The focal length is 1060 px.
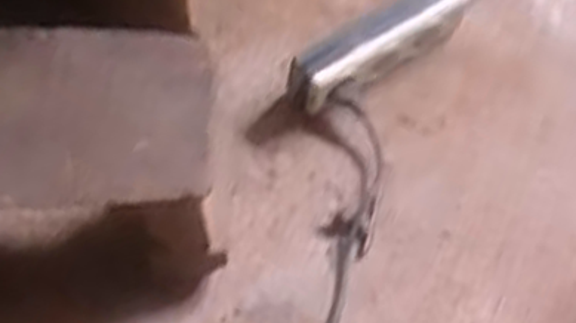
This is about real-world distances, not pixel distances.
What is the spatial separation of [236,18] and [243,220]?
0.225 meters

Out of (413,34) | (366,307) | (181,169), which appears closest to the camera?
(181,169)

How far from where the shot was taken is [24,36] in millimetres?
851

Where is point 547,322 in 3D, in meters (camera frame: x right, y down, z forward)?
(0.210, 0.131, 0.847)

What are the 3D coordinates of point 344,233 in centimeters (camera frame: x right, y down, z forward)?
(4.7, 6.0, 88.7)

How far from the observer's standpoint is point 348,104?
95.8 centimetres

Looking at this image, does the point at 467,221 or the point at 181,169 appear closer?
the point at 181,169

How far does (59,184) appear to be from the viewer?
787 millimetres

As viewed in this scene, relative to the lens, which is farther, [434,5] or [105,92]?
[434,5]

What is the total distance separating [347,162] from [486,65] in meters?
0.176

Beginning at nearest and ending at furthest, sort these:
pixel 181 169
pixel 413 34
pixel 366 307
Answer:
pixel 181 169, pixel 366 307, pixel 413 34

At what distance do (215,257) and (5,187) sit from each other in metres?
0.165

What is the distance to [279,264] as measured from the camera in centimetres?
88.4

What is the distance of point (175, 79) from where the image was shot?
2.682ft

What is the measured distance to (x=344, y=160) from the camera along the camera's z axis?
94.6cm

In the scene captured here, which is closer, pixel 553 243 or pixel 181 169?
pixel 181 169

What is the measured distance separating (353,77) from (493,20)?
0.173 m

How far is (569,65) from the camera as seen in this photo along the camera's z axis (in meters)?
1.011

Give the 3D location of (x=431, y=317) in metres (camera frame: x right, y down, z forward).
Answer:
(0.117, 0.127, 0.854)

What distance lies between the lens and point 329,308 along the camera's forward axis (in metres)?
0.857

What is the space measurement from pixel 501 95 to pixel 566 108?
62 millimetres

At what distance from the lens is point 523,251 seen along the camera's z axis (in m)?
0.888

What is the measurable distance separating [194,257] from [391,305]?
173 mm
